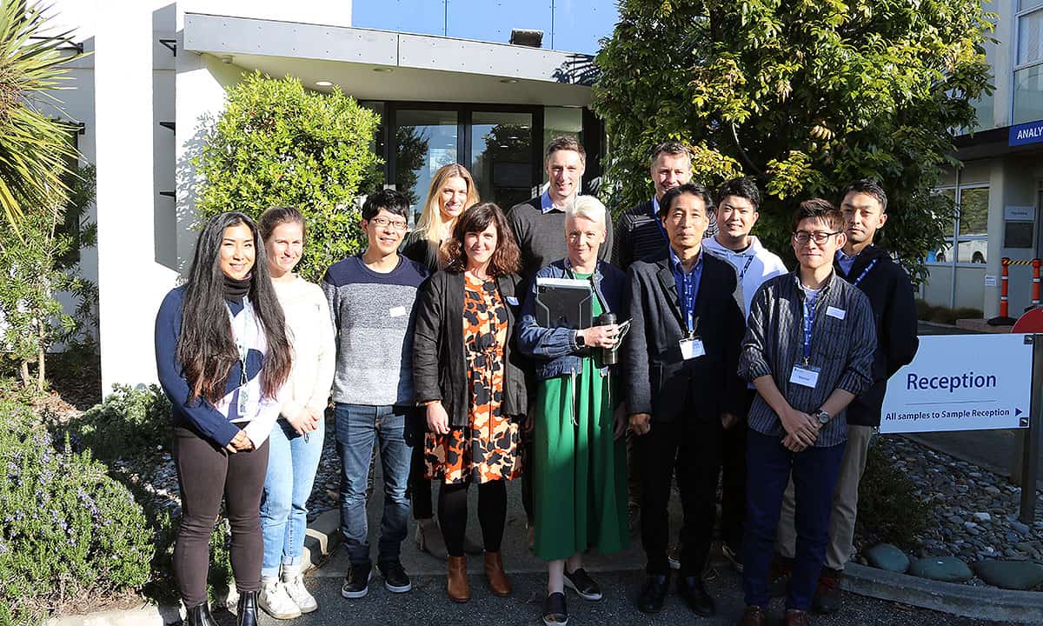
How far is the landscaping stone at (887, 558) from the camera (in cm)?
421.1
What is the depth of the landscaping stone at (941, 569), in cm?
414.1
